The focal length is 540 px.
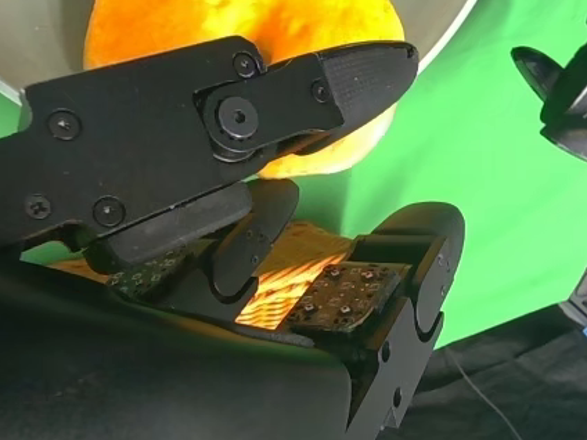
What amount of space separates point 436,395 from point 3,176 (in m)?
0.939

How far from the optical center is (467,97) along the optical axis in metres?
0.371

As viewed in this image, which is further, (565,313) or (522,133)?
(565,313)

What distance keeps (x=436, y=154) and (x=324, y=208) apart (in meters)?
0.095

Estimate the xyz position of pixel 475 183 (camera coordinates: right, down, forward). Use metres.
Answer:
(0.149, -0.030, 0.429)

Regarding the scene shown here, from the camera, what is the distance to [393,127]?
35.6 centimetres

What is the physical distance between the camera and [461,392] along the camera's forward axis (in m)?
0.912

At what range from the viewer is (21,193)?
0.222 ft

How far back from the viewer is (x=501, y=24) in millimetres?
348

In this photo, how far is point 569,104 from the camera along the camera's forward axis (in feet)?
0.719

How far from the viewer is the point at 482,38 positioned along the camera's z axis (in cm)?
34.7

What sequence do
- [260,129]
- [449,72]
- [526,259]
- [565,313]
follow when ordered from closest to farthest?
[260,129] < [449,72] < [526,259] < [565,313]

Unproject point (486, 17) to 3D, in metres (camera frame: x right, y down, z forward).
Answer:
(0.124, -0.131, 0.338)

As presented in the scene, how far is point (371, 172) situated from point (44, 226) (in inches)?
12.35

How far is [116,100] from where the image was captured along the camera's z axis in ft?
0.242

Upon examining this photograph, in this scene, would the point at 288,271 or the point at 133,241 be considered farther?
the point at 288,271

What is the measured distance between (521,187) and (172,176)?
442 millimetres

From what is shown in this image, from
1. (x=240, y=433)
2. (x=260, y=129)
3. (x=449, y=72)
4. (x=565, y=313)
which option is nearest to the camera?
(x=240, y=433)

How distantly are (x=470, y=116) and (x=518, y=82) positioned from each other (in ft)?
0.153

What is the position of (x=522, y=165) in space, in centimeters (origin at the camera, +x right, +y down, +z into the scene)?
(19.6, -4.7, 44.4)

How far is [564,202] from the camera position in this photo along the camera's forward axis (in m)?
0.511

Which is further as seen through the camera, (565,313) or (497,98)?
(565,313)
